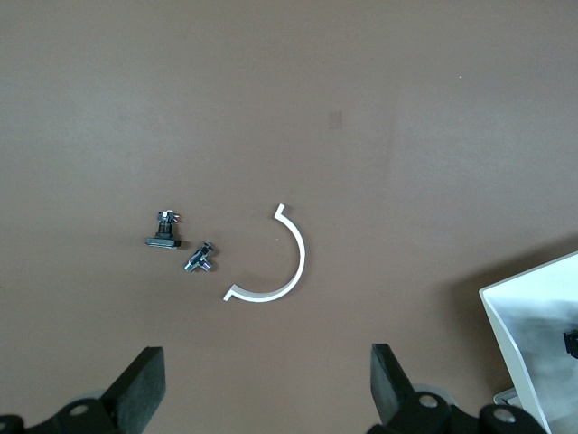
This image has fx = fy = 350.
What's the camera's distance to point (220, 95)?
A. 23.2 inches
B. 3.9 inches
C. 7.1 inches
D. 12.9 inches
A.
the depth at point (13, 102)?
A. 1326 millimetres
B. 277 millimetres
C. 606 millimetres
C.
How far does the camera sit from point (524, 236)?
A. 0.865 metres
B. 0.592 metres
B.
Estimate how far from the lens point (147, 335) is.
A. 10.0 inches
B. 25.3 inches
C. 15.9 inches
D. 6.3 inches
B.
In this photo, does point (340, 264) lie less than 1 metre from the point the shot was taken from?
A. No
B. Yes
B.
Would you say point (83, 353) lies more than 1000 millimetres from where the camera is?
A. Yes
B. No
B.
